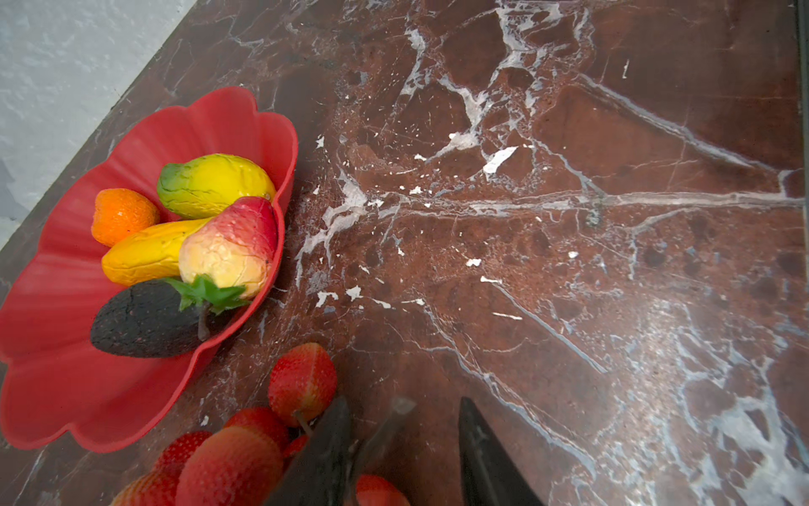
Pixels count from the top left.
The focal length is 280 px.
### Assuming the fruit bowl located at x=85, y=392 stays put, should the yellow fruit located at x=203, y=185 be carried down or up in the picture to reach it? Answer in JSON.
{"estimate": "down"}

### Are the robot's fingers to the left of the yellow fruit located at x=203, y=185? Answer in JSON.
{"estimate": false}

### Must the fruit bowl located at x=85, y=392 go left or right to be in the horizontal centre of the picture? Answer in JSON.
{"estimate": "right"}

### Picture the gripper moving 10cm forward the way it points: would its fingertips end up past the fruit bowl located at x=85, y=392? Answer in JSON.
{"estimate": true}

